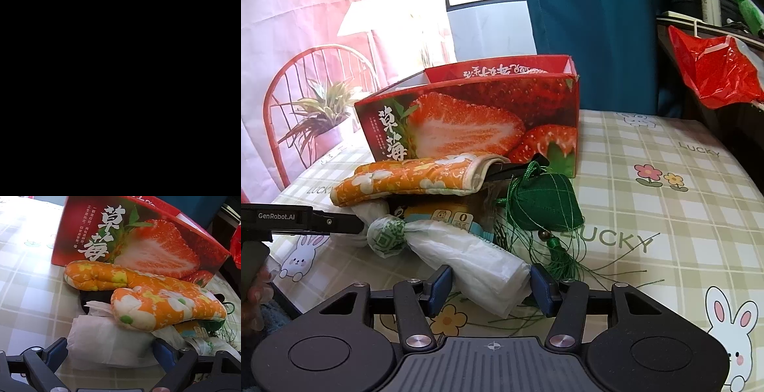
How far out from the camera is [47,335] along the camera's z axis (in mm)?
160

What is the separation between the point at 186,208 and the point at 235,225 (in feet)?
0.726

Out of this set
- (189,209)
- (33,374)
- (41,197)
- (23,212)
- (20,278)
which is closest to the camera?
(33,374)

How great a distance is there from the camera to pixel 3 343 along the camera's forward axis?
0.427ft

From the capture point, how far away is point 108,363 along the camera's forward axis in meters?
0.132

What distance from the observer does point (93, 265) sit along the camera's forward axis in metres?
0.197

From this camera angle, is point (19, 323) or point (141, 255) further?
point (141, 255)

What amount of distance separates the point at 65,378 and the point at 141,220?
20.6 cm

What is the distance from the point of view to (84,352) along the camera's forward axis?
127 mm

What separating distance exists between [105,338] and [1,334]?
0.338ft

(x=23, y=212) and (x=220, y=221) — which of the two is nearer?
(x=23, y=212)

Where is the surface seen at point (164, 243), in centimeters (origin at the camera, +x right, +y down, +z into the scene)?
(6.6, -7.6, 24.7)

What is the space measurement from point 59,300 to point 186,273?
22.6 centimetres

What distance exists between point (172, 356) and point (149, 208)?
0.597 feet

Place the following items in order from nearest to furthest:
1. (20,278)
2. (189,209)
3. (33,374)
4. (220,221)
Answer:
(33,374), (20,278), (189,209), (220,221)

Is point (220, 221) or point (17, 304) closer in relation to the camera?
point (17, 304)

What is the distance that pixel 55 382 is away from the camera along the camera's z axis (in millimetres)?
63

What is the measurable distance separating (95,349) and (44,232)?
0.863ft

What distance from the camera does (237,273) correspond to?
87.7cm

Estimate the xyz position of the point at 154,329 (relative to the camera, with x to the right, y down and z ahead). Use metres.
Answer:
(0.027, 0.028, 0.133)

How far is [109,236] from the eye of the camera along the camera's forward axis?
0.732 feet

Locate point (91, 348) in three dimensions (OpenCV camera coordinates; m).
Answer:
(-0.022, 0.042, 0.128)

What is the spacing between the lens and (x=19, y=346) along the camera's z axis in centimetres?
13.7
